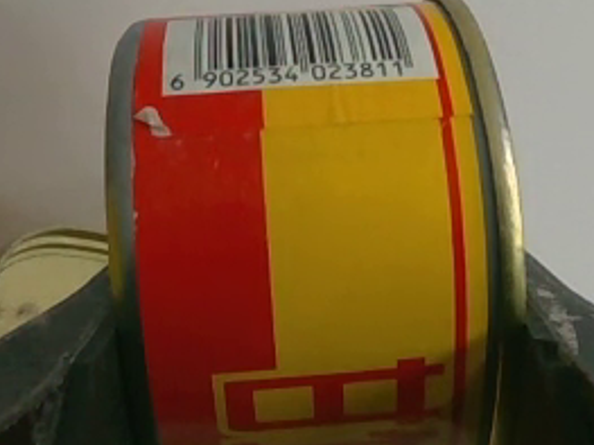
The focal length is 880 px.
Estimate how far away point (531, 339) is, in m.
0.095
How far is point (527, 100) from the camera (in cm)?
36.3
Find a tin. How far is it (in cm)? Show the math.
Location: (317, 254)
Opposite edges: (124, 324), (523, 290)
Apparent span = √((523 - 124)² + (324 - 290)²) = 400 px
Actual span ≈ 4.6 cm
Distance = focal length × actual span / apparent span = 880 × 4.6 / 400 = 10.1 cm
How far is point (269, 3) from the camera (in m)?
0.339
